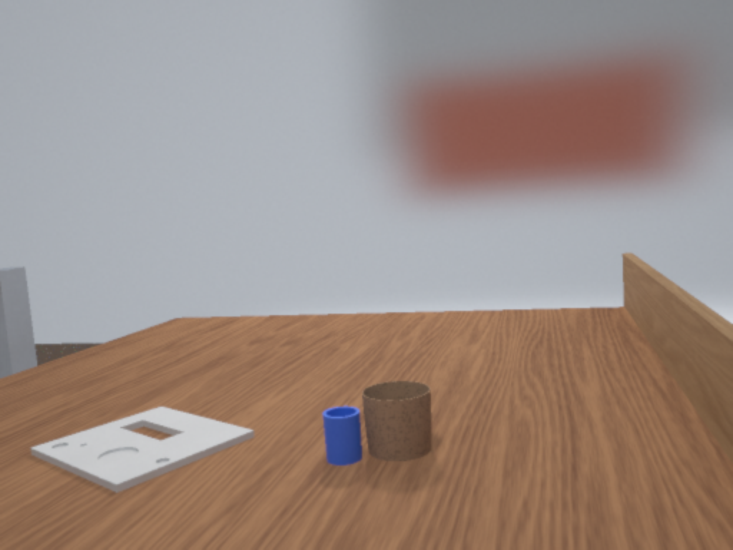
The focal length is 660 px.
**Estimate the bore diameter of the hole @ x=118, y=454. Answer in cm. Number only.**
4.4

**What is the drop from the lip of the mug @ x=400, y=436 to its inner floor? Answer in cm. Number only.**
5.7

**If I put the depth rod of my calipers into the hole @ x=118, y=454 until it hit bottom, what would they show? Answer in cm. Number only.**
0.4

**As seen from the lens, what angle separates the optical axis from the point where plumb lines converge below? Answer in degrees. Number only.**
84

